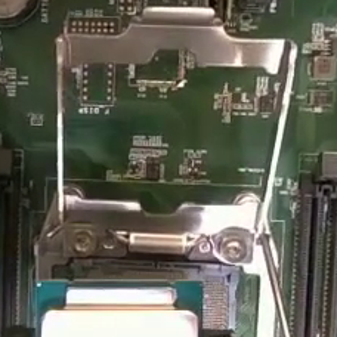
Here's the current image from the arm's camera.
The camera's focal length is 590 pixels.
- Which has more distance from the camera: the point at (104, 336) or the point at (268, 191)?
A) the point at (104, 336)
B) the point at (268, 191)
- B
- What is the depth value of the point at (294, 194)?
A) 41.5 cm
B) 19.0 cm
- B
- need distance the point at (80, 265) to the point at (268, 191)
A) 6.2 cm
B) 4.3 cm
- A
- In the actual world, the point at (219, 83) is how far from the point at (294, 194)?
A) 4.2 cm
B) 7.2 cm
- A
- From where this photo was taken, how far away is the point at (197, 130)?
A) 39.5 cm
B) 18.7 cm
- B
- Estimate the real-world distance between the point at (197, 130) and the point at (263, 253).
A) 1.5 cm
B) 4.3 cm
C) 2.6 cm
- B
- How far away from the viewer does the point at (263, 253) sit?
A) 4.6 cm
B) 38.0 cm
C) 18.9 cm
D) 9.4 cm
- C
